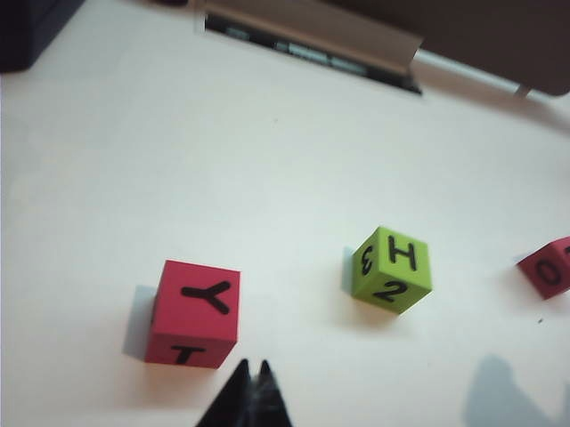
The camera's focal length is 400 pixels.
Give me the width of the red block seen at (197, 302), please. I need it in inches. Around 2.0 inches
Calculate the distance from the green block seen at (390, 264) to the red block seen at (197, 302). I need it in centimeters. Around 16.6 centimeters
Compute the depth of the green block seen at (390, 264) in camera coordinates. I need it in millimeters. Around 338 millimeters
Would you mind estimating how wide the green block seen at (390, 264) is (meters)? Around 0.077 meters
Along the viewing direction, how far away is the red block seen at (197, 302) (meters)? Around 0.252 meters
